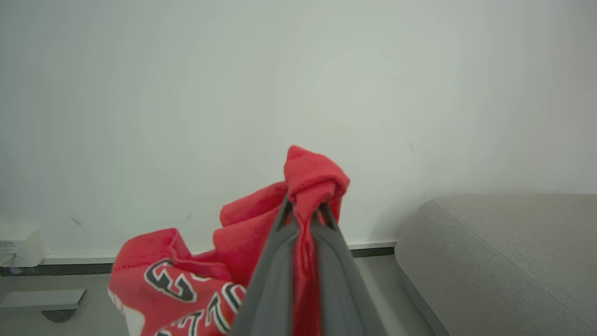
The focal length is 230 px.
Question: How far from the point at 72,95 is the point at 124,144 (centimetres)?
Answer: Just about 13.2 centimetres.

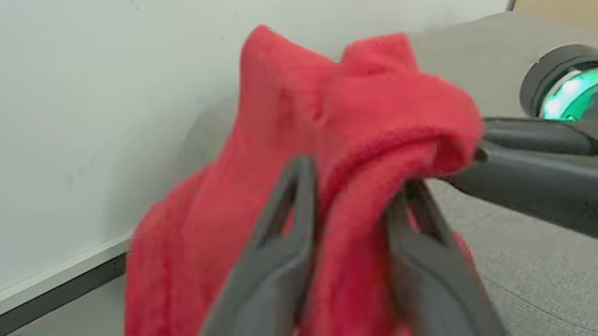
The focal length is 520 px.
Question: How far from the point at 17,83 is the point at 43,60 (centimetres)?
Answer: Just about 3.7 centimetres.

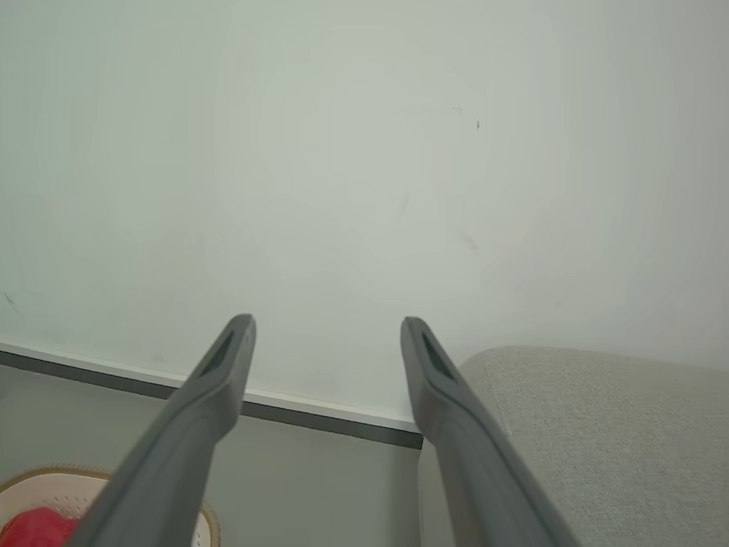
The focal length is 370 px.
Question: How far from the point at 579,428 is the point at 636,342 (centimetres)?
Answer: Just about 36.9 centimetres.

